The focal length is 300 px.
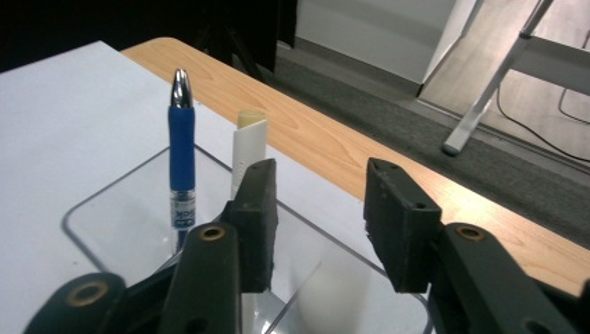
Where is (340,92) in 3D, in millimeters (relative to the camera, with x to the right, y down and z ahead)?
(231, -374, 1529)

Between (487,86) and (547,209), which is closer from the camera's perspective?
(547,209)

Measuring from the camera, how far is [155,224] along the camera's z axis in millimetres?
227

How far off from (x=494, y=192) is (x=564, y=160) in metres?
0.45

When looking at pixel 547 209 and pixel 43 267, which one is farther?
pixel 547 209

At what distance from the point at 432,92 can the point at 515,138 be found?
449 millimetres

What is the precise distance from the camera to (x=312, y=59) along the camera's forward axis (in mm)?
1730

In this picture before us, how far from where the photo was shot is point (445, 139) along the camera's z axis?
4.429 ft

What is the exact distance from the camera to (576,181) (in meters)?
1.24

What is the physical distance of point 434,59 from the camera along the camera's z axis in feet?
4.93

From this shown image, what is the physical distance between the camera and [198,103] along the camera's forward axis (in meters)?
0.33

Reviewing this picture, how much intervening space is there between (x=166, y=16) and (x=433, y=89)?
1332 millimetres

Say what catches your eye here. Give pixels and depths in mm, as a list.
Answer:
- holder (118, 215): 230 mm
- blue pen (182, 157): 137 mm

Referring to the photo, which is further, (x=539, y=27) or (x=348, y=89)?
(x=539, y=27)

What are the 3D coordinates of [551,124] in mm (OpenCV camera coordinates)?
(1269, -207, 1480)

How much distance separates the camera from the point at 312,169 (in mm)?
306

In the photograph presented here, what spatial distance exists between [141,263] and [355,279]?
0.488 ft

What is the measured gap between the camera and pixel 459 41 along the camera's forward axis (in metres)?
2.08
